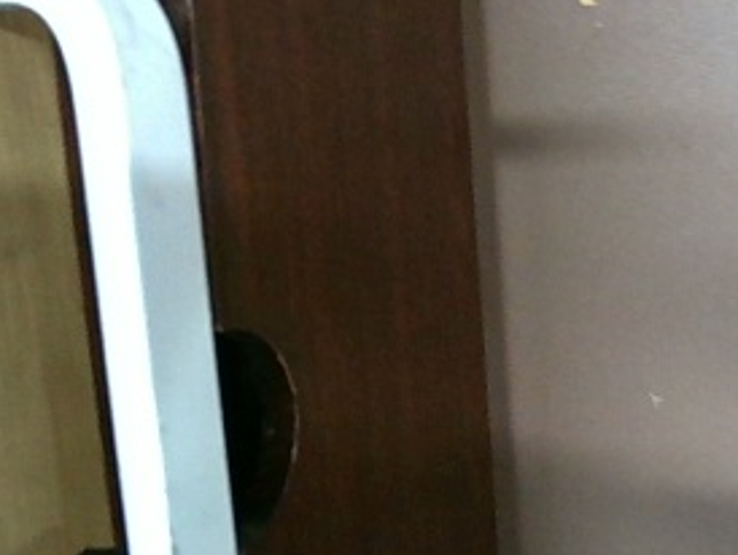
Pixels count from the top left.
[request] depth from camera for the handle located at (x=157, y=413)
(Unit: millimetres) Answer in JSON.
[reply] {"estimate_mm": 136}
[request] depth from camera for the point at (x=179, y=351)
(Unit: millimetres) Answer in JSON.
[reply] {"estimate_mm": 139}
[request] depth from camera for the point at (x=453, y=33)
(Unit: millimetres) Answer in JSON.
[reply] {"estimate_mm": 261}
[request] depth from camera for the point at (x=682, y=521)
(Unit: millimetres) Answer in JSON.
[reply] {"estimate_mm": 271}
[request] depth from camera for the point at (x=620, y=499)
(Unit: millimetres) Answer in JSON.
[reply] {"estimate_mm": 279}
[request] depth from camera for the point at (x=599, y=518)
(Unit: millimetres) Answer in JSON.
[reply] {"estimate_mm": 284}
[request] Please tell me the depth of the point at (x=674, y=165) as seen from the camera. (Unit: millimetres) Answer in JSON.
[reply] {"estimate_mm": 250}
